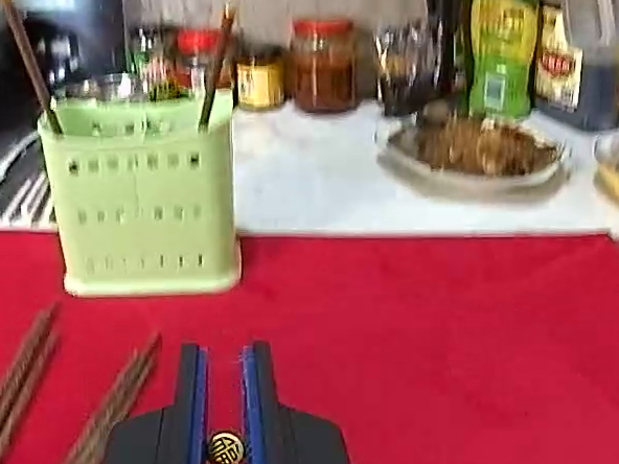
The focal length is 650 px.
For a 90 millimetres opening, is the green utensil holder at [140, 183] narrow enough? no
